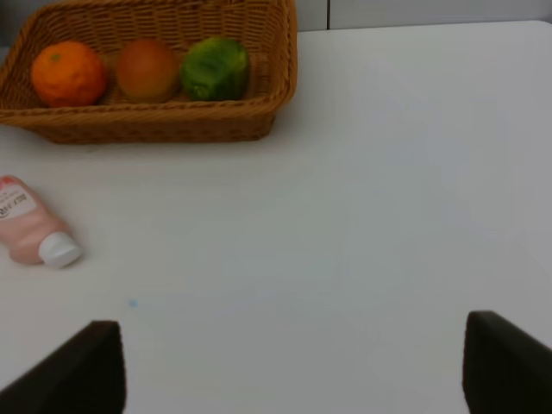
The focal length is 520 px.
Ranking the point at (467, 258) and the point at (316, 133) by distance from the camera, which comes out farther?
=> point at (316, 133)
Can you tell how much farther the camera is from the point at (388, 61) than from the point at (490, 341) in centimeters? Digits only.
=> 47.9
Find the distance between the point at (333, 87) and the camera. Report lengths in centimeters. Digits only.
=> 56.3
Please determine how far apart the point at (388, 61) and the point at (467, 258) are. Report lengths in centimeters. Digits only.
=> 26.5
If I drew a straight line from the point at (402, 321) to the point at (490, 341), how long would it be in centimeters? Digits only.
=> 29.2
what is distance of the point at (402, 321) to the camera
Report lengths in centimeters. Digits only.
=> 38.6
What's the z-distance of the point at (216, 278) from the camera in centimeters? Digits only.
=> 42.3
